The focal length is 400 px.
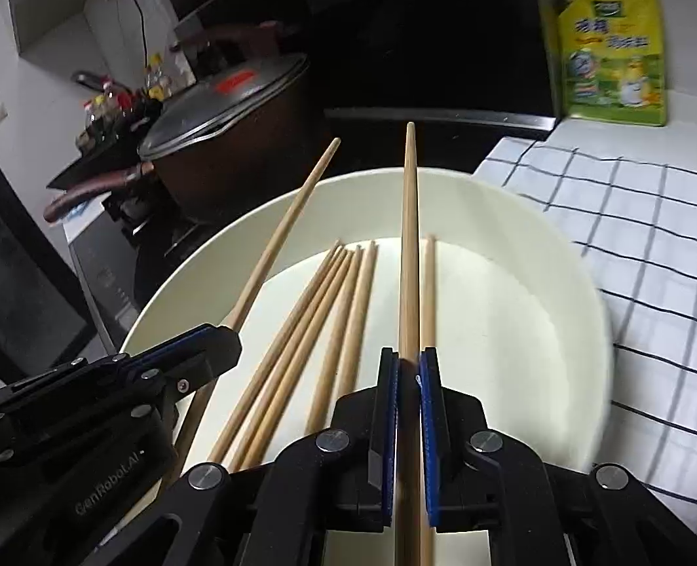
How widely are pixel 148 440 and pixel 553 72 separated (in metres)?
0.473

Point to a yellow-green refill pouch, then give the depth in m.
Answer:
(614, 53), 0.323 m

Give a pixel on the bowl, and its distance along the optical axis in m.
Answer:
(535, 230), 0.199 m

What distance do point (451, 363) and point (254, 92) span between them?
254 mm

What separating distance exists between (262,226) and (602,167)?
30.2 cm

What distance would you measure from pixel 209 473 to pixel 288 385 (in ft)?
0.592

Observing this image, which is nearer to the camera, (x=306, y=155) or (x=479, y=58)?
(x=306, y=155)

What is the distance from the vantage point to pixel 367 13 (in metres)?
0.457

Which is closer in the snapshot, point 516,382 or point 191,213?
point 516,382

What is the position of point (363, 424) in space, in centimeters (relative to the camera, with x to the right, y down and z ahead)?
(0.3, 3.2, 8.8)

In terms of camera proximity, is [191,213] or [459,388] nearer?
[459,388]

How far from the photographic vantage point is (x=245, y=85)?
0.304m

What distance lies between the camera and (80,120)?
1445mm

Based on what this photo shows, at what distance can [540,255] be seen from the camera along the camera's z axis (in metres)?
0.203

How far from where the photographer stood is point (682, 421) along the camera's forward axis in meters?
0.154

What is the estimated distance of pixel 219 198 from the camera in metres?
0.341

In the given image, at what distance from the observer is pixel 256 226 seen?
31.0cm

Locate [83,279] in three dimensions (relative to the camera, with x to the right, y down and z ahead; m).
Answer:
(-0.473, -0.002, 0.602)

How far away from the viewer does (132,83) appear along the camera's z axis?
1202mm
